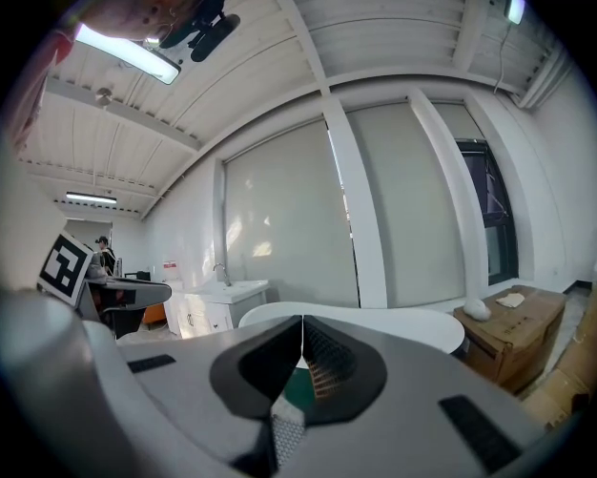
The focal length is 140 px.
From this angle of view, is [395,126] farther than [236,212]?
No

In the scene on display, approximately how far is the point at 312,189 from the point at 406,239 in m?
0.991

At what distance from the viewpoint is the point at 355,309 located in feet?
3.285

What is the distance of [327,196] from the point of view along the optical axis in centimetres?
135.2

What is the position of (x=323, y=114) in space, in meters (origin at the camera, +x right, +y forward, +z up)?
(0.271, 1.302, 1.378)

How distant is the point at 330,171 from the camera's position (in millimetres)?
1351

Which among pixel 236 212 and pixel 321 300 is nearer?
pixel 321 300

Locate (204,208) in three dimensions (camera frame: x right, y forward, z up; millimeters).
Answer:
(-1335, 1834, 444)

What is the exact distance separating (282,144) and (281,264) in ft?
4.664

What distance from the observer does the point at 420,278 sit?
3.230 ft

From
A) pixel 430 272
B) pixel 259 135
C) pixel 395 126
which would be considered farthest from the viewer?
pixel 259 135

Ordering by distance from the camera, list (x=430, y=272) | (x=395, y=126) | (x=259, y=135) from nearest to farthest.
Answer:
(x=430, y=272)
(x=395, y=126)
(x=259, y=135)

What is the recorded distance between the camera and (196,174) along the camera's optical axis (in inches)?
79.25

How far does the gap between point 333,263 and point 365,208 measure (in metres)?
0.566

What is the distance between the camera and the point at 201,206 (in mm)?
1867

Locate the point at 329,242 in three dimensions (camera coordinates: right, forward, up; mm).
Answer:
(289, 1323, -35)

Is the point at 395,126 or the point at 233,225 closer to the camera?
the point at 395,126

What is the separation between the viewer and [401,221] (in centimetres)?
108.4

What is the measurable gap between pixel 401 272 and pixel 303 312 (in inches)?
35.26

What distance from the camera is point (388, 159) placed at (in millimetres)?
1140

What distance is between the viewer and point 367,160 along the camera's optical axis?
1215mm

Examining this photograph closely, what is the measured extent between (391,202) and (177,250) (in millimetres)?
3147

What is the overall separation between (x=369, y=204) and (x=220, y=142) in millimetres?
2210
